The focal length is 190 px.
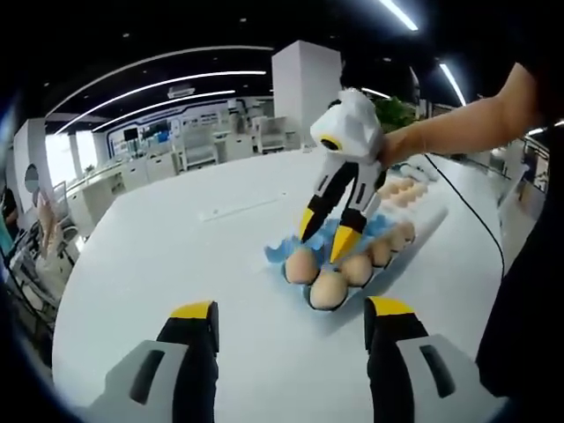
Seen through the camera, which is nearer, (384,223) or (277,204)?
(384,223)

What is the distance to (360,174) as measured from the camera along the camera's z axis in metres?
0.213

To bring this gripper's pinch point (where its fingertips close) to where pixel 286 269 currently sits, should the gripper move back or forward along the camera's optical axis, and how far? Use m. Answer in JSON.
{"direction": "forward", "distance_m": 0.107}

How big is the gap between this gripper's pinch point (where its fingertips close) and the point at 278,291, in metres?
0.138

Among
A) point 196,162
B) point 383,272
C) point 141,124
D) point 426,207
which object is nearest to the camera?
point 383,272

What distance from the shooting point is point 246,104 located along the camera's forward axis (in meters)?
4.817

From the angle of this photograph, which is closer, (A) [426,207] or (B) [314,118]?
(A) [426,207]

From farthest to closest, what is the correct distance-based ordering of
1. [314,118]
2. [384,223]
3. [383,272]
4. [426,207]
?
[314,118] > [426,207] > [384,223] > [383,272]

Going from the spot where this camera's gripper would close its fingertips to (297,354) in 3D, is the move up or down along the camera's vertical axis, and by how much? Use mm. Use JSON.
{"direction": "down", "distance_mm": 105}

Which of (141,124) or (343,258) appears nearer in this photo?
(343,258)

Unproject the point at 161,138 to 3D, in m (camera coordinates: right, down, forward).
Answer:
(-2.312, -1.374, 2.624)

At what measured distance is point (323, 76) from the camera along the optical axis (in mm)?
2596

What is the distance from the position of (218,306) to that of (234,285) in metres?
0.042

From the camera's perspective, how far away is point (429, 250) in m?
0.288

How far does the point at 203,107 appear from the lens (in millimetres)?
4542

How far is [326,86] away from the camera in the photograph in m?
2.706

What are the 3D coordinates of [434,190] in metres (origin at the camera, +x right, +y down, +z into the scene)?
(0.559, -0.090, 0.549)

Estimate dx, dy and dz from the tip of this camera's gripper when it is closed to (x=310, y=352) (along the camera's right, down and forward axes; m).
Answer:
(0.027, 0.103, 0.042)

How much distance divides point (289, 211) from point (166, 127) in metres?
5.805

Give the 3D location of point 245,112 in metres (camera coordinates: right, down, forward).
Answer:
(-1.295, -3.052, 4.909)

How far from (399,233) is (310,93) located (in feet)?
10.396

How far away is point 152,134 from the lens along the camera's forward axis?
4.042 metres

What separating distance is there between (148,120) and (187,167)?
4.112 metres

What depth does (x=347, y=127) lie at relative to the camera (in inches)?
7.05

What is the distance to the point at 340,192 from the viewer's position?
0.849 feet

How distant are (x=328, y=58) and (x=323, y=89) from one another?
695 mm

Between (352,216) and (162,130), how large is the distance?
5977mm
